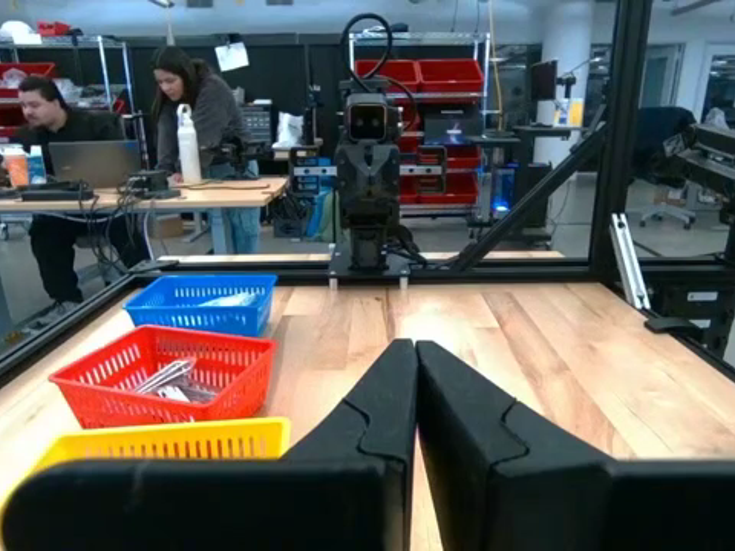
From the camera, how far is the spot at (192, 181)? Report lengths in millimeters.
2545
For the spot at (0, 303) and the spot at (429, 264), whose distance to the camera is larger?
spot at (0, 303)
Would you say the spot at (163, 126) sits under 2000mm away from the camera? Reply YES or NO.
NO.
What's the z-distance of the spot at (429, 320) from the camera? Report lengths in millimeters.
635
